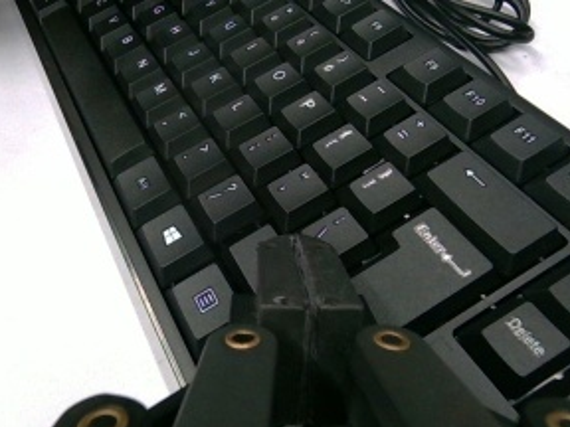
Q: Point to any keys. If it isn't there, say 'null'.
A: x=295, y=119
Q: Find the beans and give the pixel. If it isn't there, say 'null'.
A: null
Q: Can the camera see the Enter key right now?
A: Yes.
